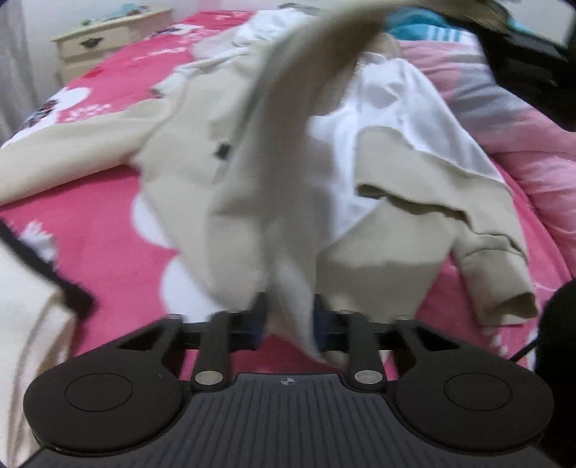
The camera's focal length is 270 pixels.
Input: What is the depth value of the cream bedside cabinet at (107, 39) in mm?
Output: 718 mm.
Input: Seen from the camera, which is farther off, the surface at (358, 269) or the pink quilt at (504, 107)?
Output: The pink quilt at (504, 107).
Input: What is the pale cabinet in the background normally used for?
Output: Storing household items.
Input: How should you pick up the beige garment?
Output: Pinch the fabric gently and lift slowly.
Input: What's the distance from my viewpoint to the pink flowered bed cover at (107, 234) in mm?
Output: 198 mm.
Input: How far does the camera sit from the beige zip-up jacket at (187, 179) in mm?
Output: 234 mm.
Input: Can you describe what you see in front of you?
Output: I see a beige garment with a white inside spread out across a bright pink bed cover with a white pattern. A pale cabinet stands in the background, and soft pink and grey striped fabric lies to the right. My dark gripper is at the bottom of the view.
